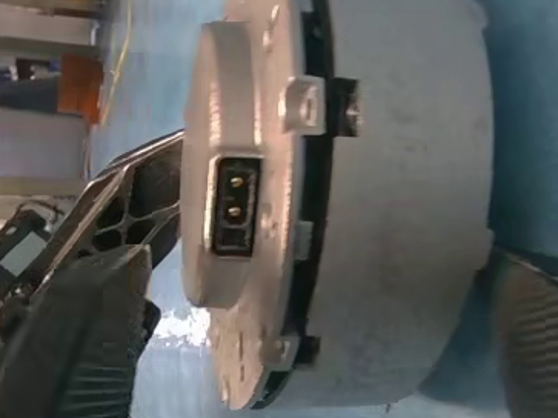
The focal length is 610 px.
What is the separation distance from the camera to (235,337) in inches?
4.40

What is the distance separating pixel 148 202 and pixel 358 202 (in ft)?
0.31

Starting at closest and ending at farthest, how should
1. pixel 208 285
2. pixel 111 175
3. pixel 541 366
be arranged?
1. pixel 541 366
2. pixel 208 285
3. pixel 111 175

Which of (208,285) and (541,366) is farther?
(208,285)

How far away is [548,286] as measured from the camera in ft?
0.26

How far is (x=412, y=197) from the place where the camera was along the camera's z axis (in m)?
0.09

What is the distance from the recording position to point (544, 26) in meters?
0.10

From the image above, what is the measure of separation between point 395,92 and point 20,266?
140 millimetres

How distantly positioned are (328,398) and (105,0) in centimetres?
91.0

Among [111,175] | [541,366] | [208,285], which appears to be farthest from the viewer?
[111,175]

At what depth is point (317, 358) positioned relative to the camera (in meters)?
0.10

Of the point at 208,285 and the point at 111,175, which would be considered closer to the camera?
the point at 208,285

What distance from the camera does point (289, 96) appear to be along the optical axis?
0.09 metres

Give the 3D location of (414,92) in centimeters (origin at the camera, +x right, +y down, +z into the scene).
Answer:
(1.9, -1.7, 8.9)

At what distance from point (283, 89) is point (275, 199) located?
0.02 metres

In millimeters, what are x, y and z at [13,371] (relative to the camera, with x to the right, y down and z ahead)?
(-30, 18, 67)

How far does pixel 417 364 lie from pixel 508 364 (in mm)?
15

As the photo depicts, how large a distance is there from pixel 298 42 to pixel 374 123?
0.63 inches

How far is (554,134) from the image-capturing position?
3.88 inches

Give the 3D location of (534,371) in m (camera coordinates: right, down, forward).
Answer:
(0.034, 0.022, 0.084)

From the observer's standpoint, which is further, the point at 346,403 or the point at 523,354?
the point at 346,403

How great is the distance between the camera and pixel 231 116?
0.10 metres

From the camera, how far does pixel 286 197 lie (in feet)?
0.29
